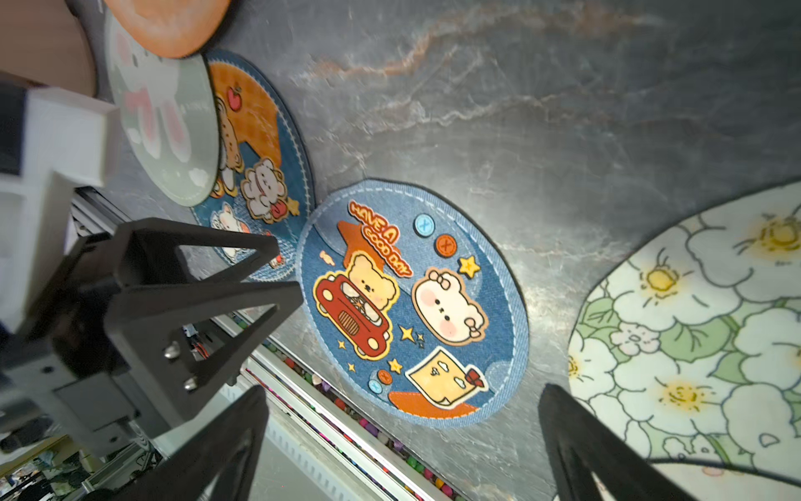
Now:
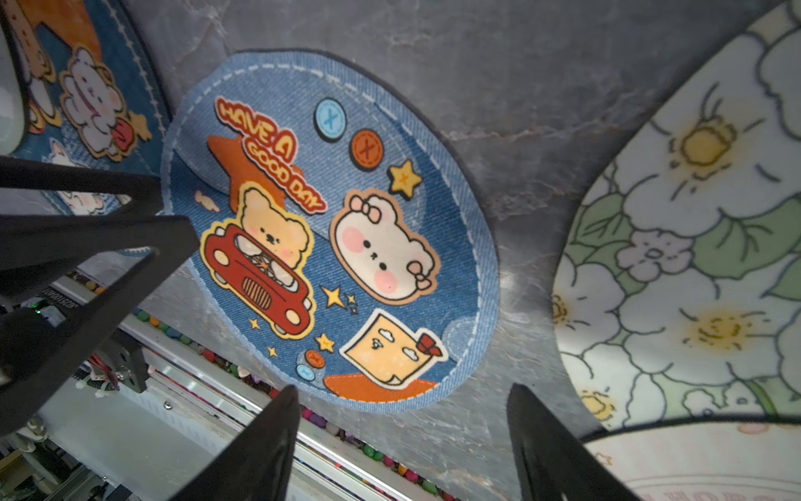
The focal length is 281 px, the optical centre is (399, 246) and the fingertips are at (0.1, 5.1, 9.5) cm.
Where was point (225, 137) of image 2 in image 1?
[351, 223]
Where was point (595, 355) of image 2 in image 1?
[598, 402]
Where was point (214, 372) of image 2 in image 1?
[294, 377]
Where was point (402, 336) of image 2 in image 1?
[454, 368]
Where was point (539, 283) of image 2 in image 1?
[558, 346]
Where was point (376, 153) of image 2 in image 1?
[451, 248]
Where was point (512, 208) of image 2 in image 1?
[541, 295]
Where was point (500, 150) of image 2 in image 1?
[534, 259]
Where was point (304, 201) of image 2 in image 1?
[397, 268]
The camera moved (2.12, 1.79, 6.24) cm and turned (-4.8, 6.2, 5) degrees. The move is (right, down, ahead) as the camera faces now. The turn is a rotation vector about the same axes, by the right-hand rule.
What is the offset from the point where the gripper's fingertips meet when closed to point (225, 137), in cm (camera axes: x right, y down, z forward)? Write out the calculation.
Same point in image 1: (351, 223)
Lens distortion: small
Corrected for the turn = (351, 223) rotated by (4.8, -6.2, -5) degrees = (315, 204)
Shift in x = 315 - 225 = 90 px
Pixels from centre = 315 - 399 = -84 px
Depth = (focal length * move right - pixels from centre * move ahead) / shift = (281 * 2.12 - (-84) * 6.24) / 90 = (595.72 - (-524.16)) / 90 = 1119.88 / 90 = 12.4 cm
Right of the camera ~ -7.7 cm
Down from the camera ~ -4.5 cm
Offset = (right, down, depth) - fingertips = (-7.7, -4.5, 12.4) - (0.1, 5.1, 9.5) = (-7.8, -9.6, 2.9) cm
Between the fingers? no
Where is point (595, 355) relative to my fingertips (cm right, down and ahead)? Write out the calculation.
Same point in image 1: (598, 402)
Lens distortion: small
Corrected for the turn = (598, 402) rotated by (4.8, -6.2, -5) degrees = (559, 349)
Shift in x = 559 - 595 = -36 px
Pixels from centre = 559 - 399 = 160 px
Depth = (focal length * move right - pixels from centre * move ahead) / shift = (281 * 2.12 - 160 * 6.24) / (-36) = (595.72 - 998.4) / (-36) = -402.68 / (-36) = 11.2 cm
Right of the camera ~ 7.8 cm
Down from the camera ~ 4.1 cm
Offset = (right, down, depth) - fingertips = (7.8, 4.1, 11.2) - (0.1, 5.1, 9.5) = (7.7, -1.0, 1.7) cm
Between the fingers? no
